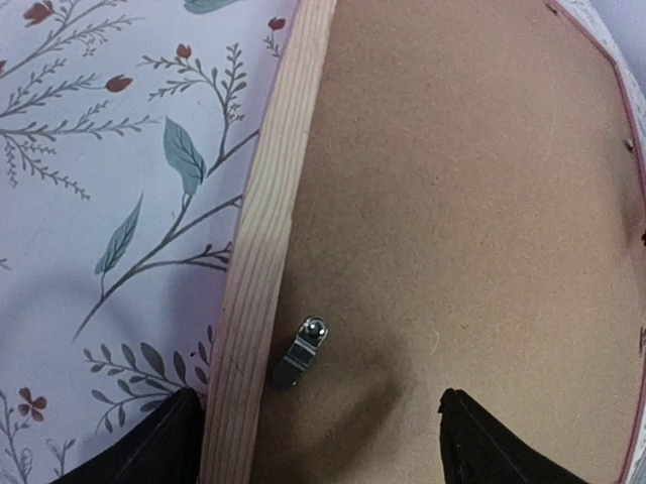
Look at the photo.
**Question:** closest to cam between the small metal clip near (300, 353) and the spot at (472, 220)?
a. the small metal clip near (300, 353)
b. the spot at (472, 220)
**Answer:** a.

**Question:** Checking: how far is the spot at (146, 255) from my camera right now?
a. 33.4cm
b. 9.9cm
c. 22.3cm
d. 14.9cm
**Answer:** b.

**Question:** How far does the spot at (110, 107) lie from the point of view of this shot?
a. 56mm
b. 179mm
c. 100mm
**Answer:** c.

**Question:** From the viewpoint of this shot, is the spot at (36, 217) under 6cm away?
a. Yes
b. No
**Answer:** b.

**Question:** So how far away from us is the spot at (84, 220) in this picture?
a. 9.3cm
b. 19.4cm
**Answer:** a.

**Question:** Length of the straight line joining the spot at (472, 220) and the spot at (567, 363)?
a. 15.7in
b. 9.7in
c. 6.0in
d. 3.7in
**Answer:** d.

